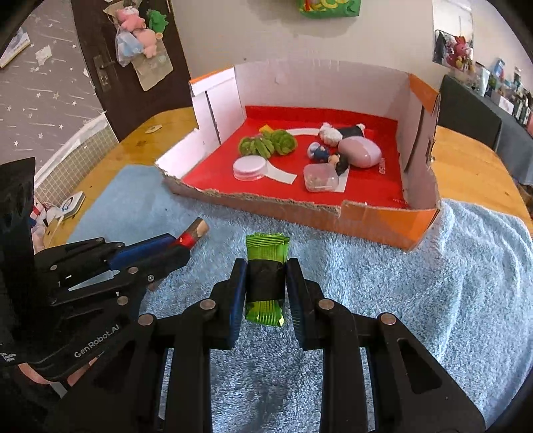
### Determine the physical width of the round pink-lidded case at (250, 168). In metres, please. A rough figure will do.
0.04 m

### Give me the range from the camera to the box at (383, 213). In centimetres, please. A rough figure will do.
11 cm

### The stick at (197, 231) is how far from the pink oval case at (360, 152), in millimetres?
183 mm

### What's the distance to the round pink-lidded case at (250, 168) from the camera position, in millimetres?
220 mm

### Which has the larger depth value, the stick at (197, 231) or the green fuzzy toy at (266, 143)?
The green fuzzy toy

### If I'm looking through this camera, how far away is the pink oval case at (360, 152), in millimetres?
201 mm

